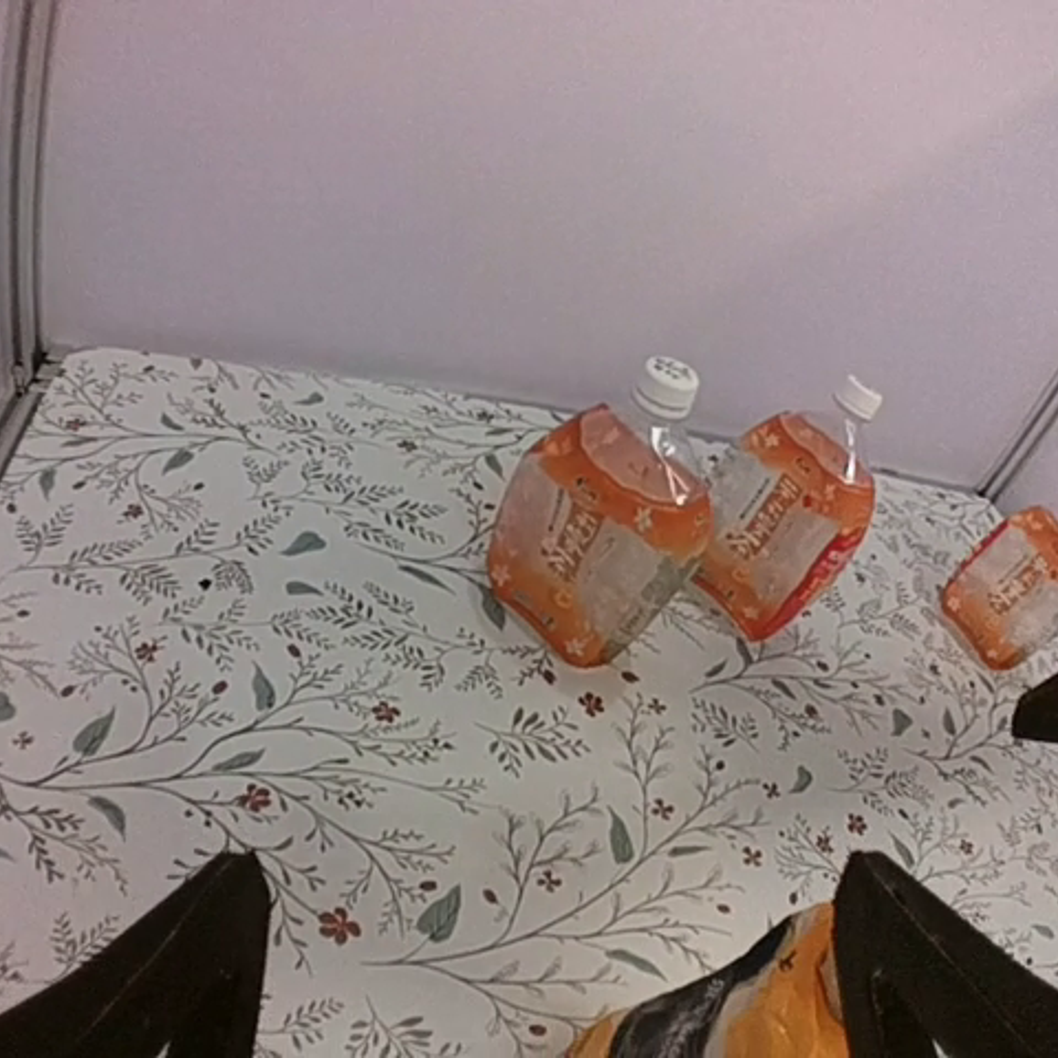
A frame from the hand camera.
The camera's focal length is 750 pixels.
Prompt: For a two-finger grasp, how wide is the white cap at pixel (666, 391) in centimeters? Spell it out.
Response: three centimetres

Prompt: Jaw opening for the bottle at pixel (602, 530) in centimeters? Spell it out.
Response: eleven centimetres

Prompt: What distance is the white cap at pixel (666, 391) from the camera at in centimeters? Spell it out.
Response: thirty-seven centimetres

Prompt: How much distance separates the camera from the bottle at pixel (602, 530) in centimeters? Spell it out.
Response: forty centimetres

